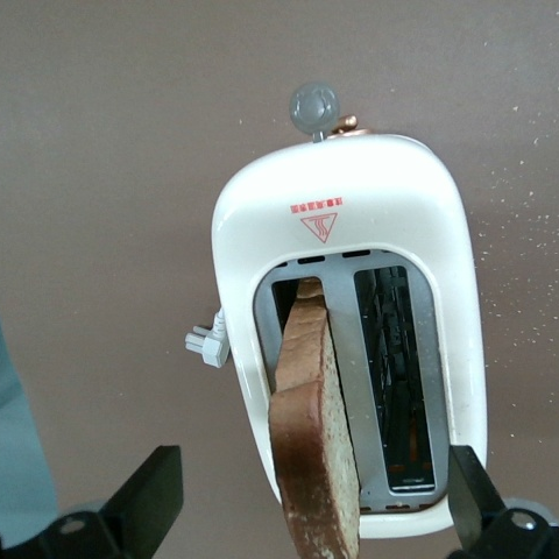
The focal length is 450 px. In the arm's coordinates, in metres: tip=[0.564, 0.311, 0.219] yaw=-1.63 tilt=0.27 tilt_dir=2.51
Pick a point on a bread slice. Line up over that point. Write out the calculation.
Bread slice: at (311, 443)
Spot straight below the gripper: (316, 454)
Offset right in the picture ≈ -0.002 m
Offset up in the picture ≈ 0.005 m
Picture right, in the arm's axes = (cos(yaw), sin(yaw)) = (cos(-1.63), sin(-1.63)) = (-0.059, -0.998)
Picture up, in the arm's axes = (-sin(yaw), cos(yaw)) = (0.998, -0.059)
Move = offset right · picture right + offset up · picture up = -0.002 · (-0.059, -0.998) + 0.005 · (0.998, -0.059) = (0.005, 0.002) m
Goal = tip + move = (0.564, 0.311) + (0.005, 0.002) = (0.569, 0.313) m
Length of the move = √(0.005² + 0.002²) = 0.005 m
Lined up before the move (within 0.02 m)? 0.005 < 0.02, so yes
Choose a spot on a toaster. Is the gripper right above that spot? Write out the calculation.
Toaster: at (358, 212)
Spot straight below the gripper: (316, 454)
Offset right in the picture ≈ 0.007 m
Offset up in the picture ≈ 0.078 m
Picture right, in the arm's axes = (cos(yaw), sin(yaw)) = (cos(-1.63), sin(-1.63)) = (-0.059, -0.998)
Picture up, in the arm's axes = (-sin(yaw), cos(yaw)) = (0.998, -0.059)
Move = offset right · picture right + offset up · picture up = 0.007 · (-0.059, -0.998) + 0.078 · (0.998, -0.059) = (0.077, -0.012) m
Goal = tip + move = (0.564, 0.311) + (0.077, -0.012) = (0.641, 0.299) m
Length of the move = √(0.077² + (-0.012)²) = 0.078 m
Lined up (within 0.02 m)? 0.078 ≥ 0.02, so no
